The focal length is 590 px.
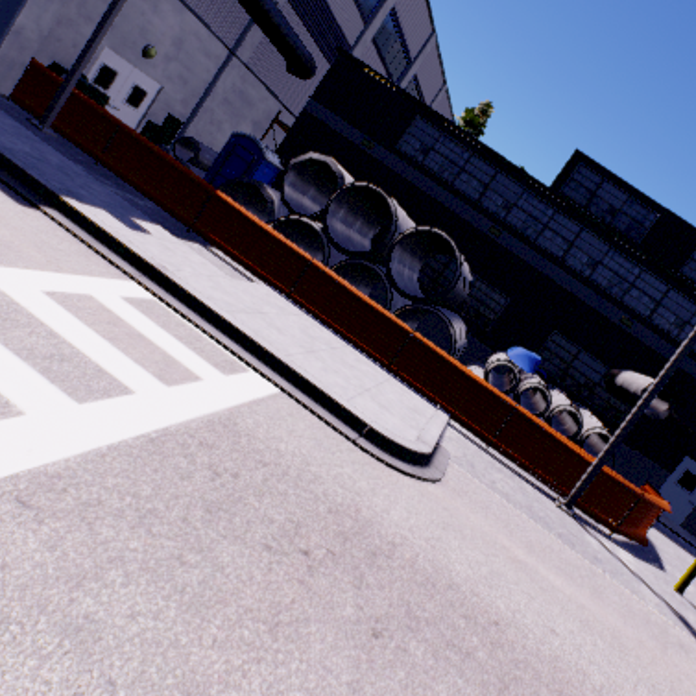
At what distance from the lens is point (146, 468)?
17.2 feet

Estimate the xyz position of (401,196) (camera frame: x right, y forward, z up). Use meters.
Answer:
(2.18, 22.73, 5.88)

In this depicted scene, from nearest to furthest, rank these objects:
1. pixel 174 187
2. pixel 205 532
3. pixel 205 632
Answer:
pixel 205 632
pixel 205 532
pixel 174 187

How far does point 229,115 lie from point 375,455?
20369 mm

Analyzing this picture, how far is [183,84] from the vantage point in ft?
71.1

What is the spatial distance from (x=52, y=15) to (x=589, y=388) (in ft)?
65.9

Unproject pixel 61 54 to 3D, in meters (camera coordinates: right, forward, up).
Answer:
(-7.67, 17.19, 8.04)

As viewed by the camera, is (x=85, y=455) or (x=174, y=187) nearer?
(x=85, y=455)

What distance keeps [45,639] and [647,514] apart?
1441 cm

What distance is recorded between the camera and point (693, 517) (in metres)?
22.3

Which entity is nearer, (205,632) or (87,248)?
(205,632)

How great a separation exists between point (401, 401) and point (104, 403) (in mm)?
7030

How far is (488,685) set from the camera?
5199 mm

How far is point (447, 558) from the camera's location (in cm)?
713

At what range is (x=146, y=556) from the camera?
430 centimetres

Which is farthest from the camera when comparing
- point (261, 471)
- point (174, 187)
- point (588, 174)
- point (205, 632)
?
point (588, 174)

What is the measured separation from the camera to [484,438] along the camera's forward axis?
44.5 feet

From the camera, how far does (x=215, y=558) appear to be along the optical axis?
4686 millimetres

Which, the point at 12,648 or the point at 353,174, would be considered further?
the point at 353,174

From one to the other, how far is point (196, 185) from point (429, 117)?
11.1m

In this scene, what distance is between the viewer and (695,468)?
72.8ft

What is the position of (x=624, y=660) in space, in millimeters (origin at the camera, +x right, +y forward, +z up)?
(3702, 7509, -4152)

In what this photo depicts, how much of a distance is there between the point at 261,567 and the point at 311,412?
13.6 ft
